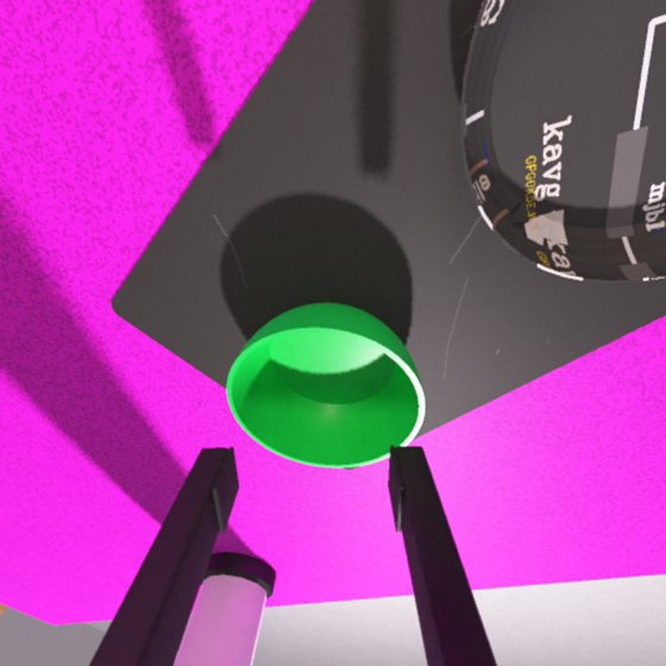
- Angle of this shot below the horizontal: 54 degrees
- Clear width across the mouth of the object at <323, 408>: 0.10 metres
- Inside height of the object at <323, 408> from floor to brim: 0.04 metres
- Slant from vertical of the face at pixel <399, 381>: 26 degrees
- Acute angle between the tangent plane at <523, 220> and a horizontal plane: 46 degrees
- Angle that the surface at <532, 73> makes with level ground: 0 degrees
